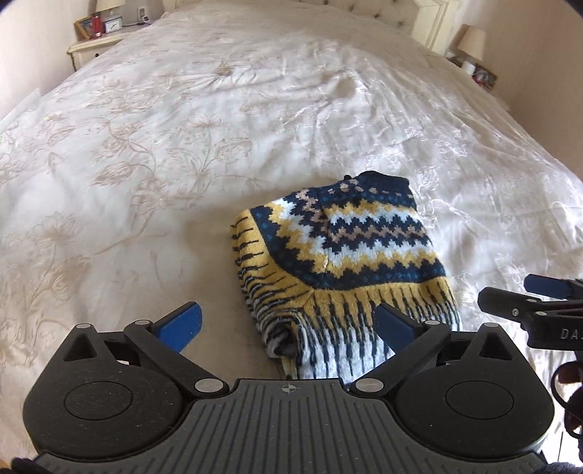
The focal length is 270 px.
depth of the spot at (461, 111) 26.5 in
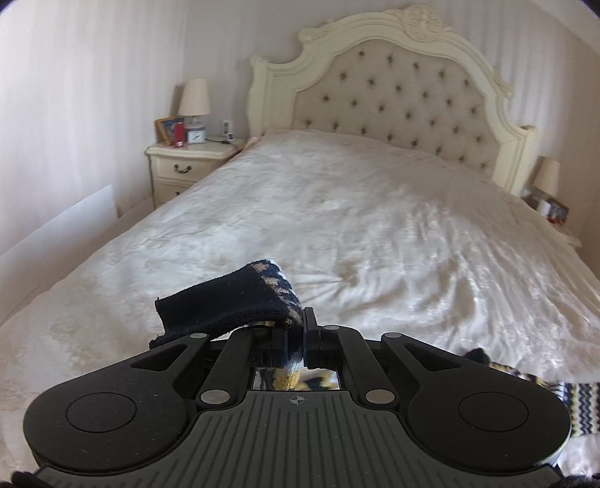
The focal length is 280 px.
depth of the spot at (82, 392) 2.0 in
